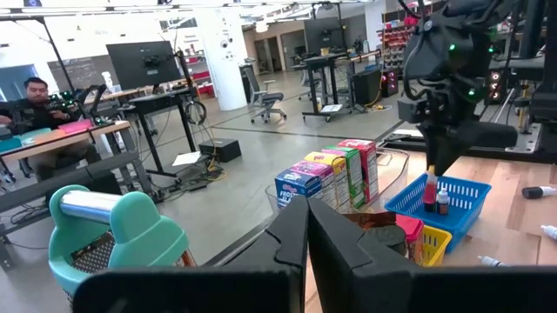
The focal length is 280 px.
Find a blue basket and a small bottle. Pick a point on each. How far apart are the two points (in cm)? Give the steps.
Blue basket: pixel (466, 191), depth ~ 47.6 cm
Small bottle: pixel (441, 196), depth ~ 48.9 cm
Offset across the image ~ 3.7 cm
Depth offset = 48.9 - 47.6 = 1.3 cm
Straight-line distance = sqrt(offset across the image**2 + depth offset**2) = sqrt(3.7**2 + 1.3**2) = 3.9 cm
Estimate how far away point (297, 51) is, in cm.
479.7
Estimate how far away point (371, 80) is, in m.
3.580
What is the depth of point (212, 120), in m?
4.690
